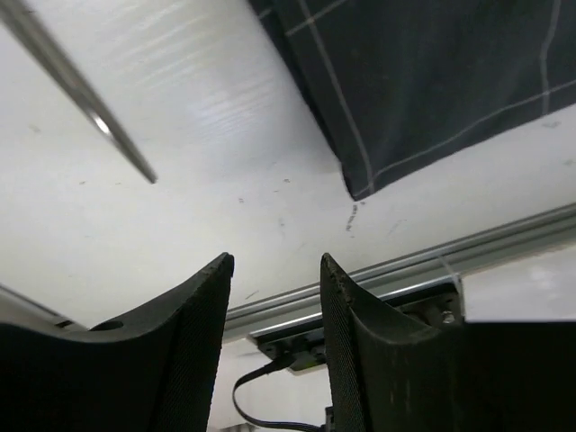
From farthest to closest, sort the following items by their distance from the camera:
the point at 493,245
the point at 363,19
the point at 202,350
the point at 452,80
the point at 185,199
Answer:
1. the point at 493,245
2. the point at 185,199
3. the point at 452,80
4. the point at 363,19
5. the point at 202,350

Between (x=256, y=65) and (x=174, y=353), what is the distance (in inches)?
5.30

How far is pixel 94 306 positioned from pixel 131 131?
18.7 cm

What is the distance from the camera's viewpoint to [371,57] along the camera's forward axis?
6.10 inches

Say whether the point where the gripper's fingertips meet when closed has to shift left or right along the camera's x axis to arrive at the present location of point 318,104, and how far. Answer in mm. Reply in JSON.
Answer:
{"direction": "right", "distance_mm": 21}

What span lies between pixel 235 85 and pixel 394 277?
0.215 m

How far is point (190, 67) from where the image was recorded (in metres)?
0.161

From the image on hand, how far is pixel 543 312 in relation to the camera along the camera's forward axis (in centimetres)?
36.9

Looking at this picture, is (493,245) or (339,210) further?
(493,245)

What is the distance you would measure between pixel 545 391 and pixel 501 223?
273 mm

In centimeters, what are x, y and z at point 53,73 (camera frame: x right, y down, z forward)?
(-10.5, -6.5, 15.7)

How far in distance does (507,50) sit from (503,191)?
108mm

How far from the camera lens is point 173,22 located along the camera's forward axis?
147 millimetres

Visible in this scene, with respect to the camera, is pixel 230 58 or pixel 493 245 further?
pixel 493 245

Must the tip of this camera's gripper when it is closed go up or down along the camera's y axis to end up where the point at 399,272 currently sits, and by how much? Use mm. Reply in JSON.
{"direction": "down", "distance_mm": 29}

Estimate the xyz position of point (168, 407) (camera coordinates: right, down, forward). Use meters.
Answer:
(-0.024, 0.038, 0.071)

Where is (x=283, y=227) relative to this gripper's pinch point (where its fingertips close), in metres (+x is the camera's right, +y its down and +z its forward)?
(0.003, -0.011, 0.097)

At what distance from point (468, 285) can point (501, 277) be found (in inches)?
1.14

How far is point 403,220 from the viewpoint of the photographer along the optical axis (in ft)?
0.827

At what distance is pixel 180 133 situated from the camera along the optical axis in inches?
7.34

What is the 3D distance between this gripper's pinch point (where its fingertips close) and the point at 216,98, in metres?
0.085

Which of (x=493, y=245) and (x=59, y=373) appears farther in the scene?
(x=493, y=245)

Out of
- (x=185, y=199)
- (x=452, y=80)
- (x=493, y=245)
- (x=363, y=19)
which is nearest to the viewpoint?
(x=363, y=19)

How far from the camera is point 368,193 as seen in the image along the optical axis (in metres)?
0.200

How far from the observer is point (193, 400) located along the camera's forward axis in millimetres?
87

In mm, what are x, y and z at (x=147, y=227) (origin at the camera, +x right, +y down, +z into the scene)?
(-94, 5, 235)

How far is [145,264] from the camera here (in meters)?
0.264
